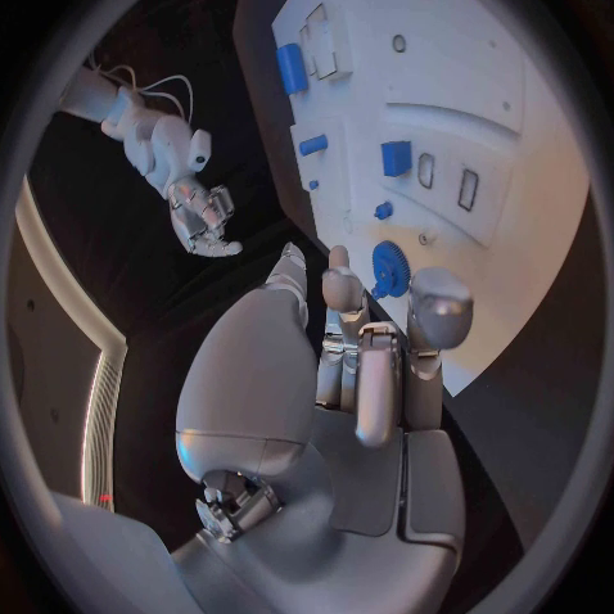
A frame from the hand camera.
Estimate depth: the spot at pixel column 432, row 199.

114 millimeters.

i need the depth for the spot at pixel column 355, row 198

222 millimeters.

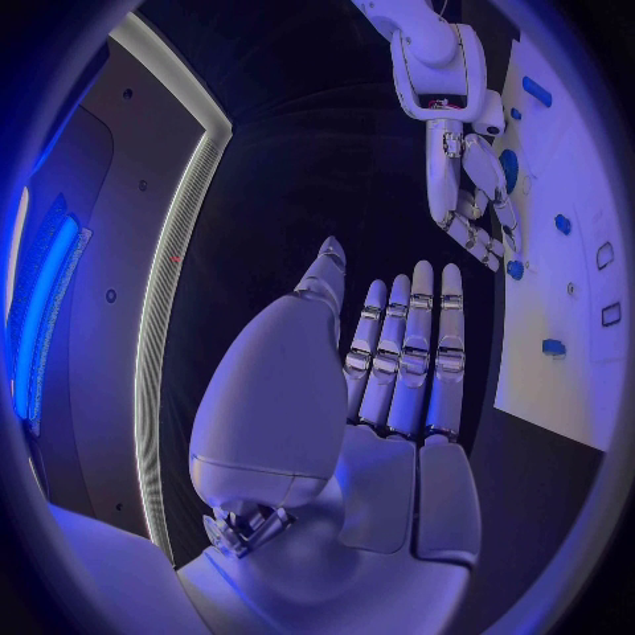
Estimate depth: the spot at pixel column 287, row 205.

756 millimeters.

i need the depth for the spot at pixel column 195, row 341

841 millimeters.

